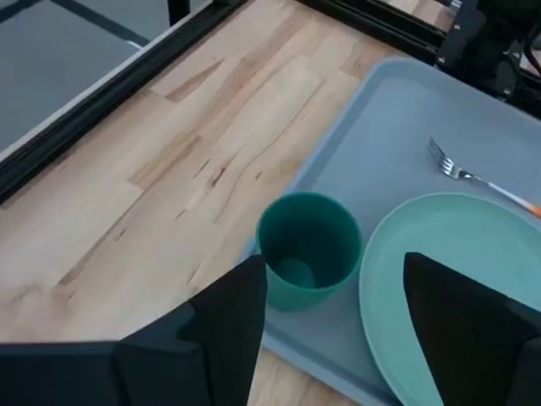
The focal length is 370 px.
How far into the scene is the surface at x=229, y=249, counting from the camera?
36.2 centimetres.

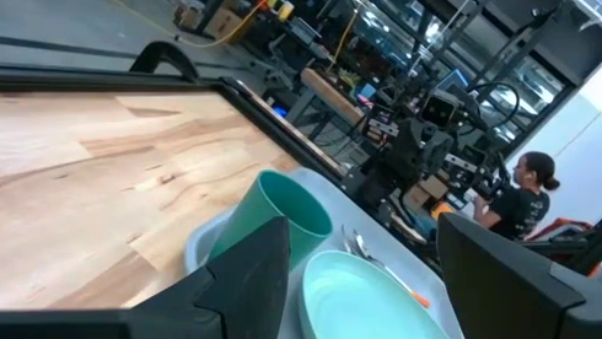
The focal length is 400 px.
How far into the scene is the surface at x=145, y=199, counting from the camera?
38.9 centimetres.

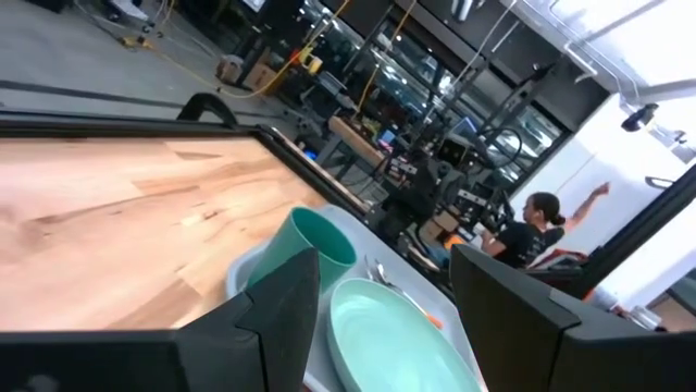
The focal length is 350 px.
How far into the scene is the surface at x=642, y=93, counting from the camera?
409.2 centimetres.

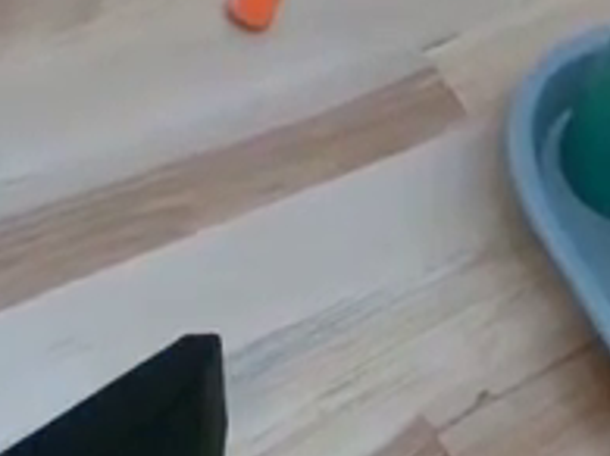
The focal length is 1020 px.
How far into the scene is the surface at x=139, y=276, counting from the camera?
34.5 centimetres.

